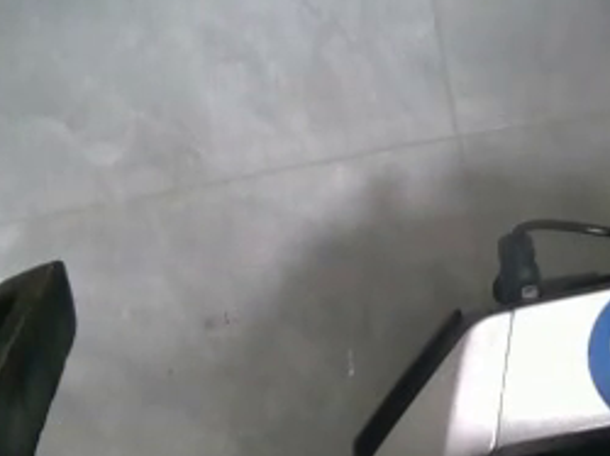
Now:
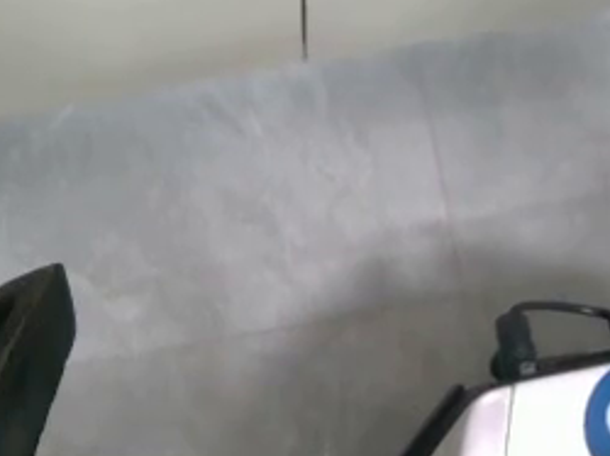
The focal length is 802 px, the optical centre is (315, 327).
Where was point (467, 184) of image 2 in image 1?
[462, 15]
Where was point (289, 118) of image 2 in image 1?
out of view
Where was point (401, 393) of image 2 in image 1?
[391, 239]
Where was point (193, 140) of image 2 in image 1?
out of view
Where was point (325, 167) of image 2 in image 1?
out of view
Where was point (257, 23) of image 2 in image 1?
out of view
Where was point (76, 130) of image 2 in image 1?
out of view
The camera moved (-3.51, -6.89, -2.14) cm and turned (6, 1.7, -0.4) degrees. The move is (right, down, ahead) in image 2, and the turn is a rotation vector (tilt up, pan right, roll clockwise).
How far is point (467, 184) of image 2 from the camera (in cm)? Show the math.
Same point in image 1: (462, 15)
Lens distortion: small
With the camera's turn undone = (462, 15) rotated by (-6, -1.7, 0.4) degrees = (435, 110)
Disparity in y = 110 − 184 = -74 px
Pixels from centre = 110 − 327 = -217 px
Depth = (focal length × move down − pixels from centre × move ahead) / disparity = (802 × (-6.89) − (-217) × (-2.14)) / (-74) = (-5525.78 − 464.38) / (-74) = -5990.16 / (-74) = 80.9 cm
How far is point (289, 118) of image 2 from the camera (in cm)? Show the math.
Same point in image 1: out of view, so can't triangulate
Estimated depth ≈ 81.2 cm
